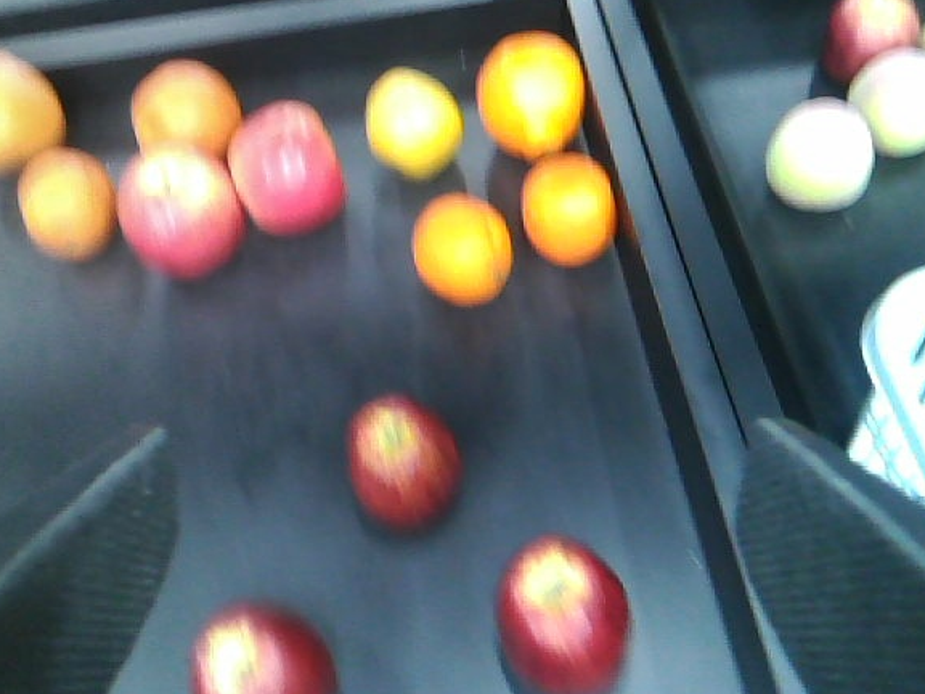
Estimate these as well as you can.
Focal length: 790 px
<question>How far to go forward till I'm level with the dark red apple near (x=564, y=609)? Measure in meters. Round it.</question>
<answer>0.21 meters</answer>
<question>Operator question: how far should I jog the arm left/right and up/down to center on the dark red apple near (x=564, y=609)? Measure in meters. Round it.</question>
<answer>right by 0.05 meters, then down by 0.23 meters</answer>
